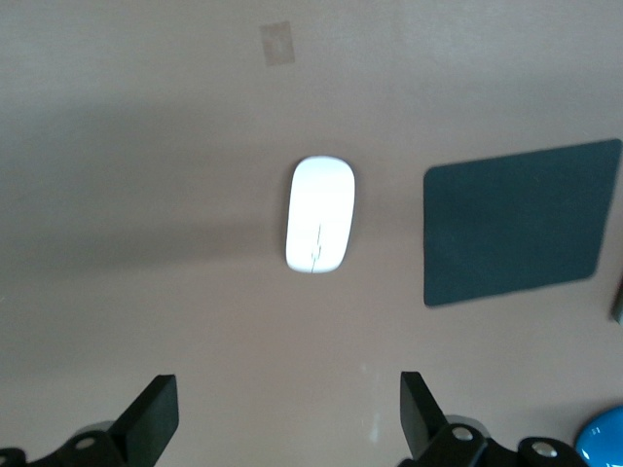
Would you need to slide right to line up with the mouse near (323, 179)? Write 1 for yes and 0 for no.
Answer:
1
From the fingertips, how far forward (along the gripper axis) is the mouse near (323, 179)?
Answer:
7.2 inches.
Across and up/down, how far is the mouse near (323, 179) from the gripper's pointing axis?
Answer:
Right by 0.7 inches; up by 3.9 inches.
